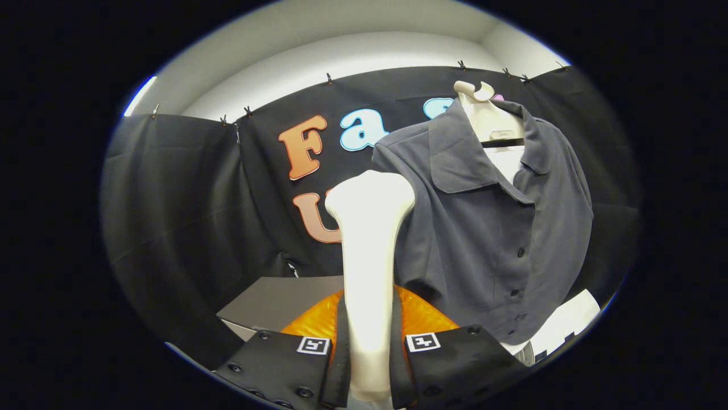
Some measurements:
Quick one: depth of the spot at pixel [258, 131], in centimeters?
Depth: 97.2 cm.
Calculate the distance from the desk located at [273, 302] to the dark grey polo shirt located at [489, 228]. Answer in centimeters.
Around 60.8 cm.
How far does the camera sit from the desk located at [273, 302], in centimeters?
Depth: 46.5 cm.
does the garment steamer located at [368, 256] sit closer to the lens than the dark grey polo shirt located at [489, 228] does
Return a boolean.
true
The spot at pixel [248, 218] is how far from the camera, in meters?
Somewhere near 0.993 m.
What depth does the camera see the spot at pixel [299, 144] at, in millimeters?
959 mm, roughly.
